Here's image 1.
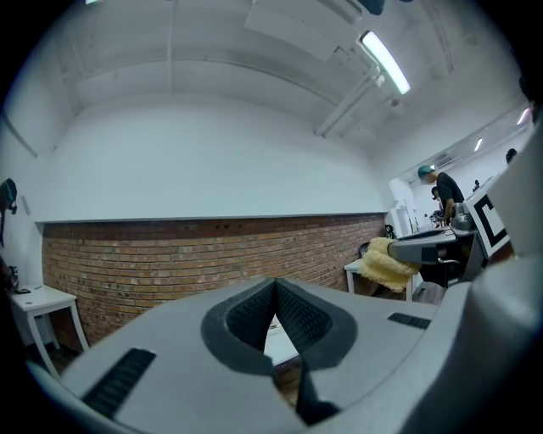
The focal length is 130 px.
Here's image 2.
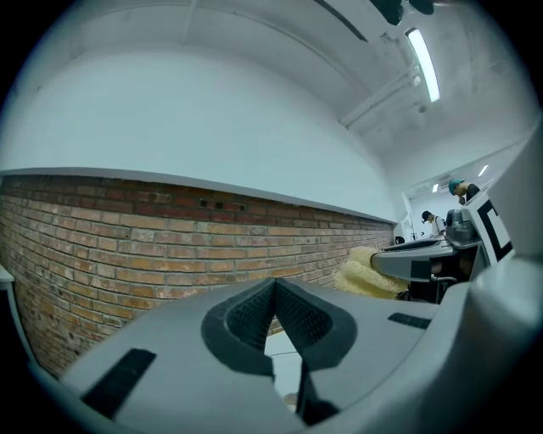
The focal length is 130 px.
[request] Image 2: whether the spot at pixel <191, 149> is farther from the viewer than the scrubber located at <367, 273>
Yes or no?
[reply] Yes
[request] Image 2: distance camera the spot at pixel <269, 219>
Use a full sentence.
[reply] The z-distance from the camera to the spot at pixel <269, 219> is 72 centimetres.
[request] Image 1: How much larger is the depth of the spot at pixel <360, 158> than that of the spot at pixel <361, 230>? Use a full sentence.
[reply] Relative to the camera, the spot at pixel <360, 158> is deeper than the spot at pixel <361, 230> by 51 centimetres.
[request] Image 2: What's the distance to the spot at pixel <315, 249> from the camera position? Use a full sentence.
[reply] The camera sees the spot at pixel <315, 249> at a depth of 85 centimetres.
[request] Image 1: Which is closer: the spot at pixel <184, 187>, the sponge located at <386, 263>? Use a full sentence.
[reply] Measured from the camera, the closer of the spot at pixel <184, 187> and the sponge located at <386, 263> is the sponge located at <386, 263>.
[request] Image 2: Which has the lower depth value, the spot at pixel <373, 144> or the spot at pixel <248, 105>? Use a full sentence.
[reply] Of the two, the spot at pixel <373, 144> and the spot at pixel <248, 105>, the one nearest the camera is the spot at pixel <248, 105>.
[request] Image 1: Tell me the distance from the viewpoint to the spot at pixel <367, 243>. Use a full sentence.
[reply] The estimated depth of the spot at pixel <367, 243> from the camera is 175 centimetres.
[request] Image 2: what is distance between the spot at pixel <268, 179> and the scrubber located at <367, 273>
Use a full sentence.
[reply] The distance from the spot at pixel <268, 179> to the scrubber located at <367, 273> is 56 centimetres.
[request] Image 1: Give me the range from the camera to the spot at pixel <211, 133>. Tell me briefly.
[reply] The depth of the spot at pixel <211, 133> is 105 centimetres.
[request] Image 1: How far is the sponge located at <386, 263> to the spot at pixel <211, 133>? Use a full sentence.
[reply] In the real scene, the sponge located at <386, 263> and the spot at pixel <211, 133> are separated by 147 centimetres, point to point.
